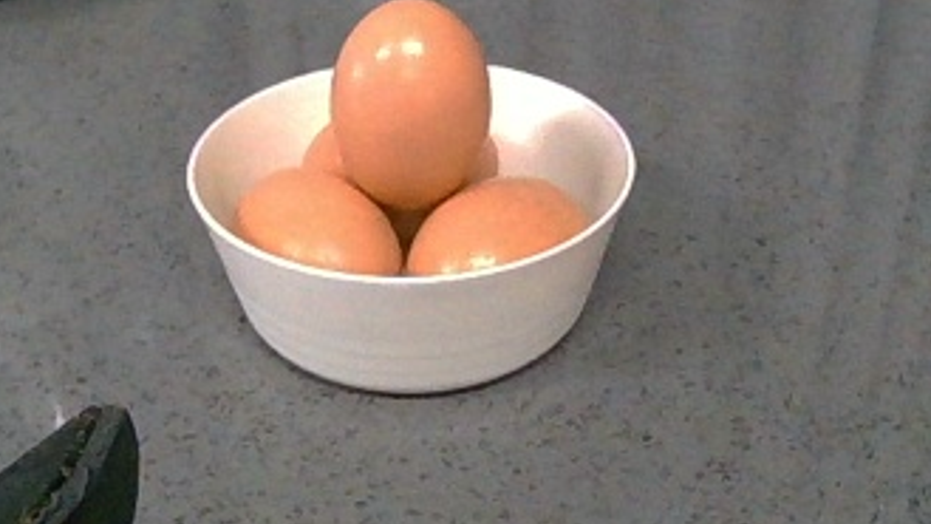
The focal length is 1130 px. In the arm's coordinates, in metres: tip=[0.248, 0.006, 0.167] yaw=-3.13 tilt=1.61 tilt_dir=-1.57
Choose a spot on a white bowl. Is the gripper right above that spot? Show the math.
White bowl: pixel (411, 321)
Going straight down, the gripper lands: below the image
Gap right in the image: about -0.027 m
Gap up in the image: about 0.145 m
Image right, in the arm's axes = (cos(yaw), sin(yaw)) = (cos(-3.13), sin(-3.13)) = (-1.000, -0.012)
Image up, in the arm's axes = (-sin(yaw), cos(yaw)) = (0.012, -1.000)
Move = gap right * image right + gap up * image up = -0.027 * (-1.000, -0.012) + 0.145 * (0.012, -1.000) = (0.029, -0.145) m
New position = tip + move = (0.248, 0.006) + (0.029, -0.145) = (0.277, -0.139) m
Distance to move = sqrt(0.029^2 + (-0.145)^2) = 0.148 m
Lined up (within 0.02 m)? 0.148 >= 0.02, so no
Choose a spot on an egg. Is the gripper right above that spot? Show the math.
Egg: pixel (411, 100)
Going straight down, the gripper lands: below the image
Gap right in the image: about -0.027 m
Gap up in the image: about 0.184 m
Image right, in the arm's axes = (cos(yaw), sin(yaw)) = (cos(-3.13), sin(-3.13)) = (-1.000, -0.012)
Image up, in the arm's axes = (-sin(yaw), cos(yaw)) = (0.012, -1.000)
Move = gap right * image right + gap up * image up = -0.027 * (-1.000, -0.012) + 0.184 * (0.012, -1.000) = (0.029, -0.184) m
New position = tip + move = (0.248, 0.006) + (0.029, -0.184) = (0.277, -0.178) m
Distance to move = sqrt(0.029^2 + (-0.184)^2) = 0.186 m
Lined up (within 0.02 m)? 0.186 >= 0.02, so no
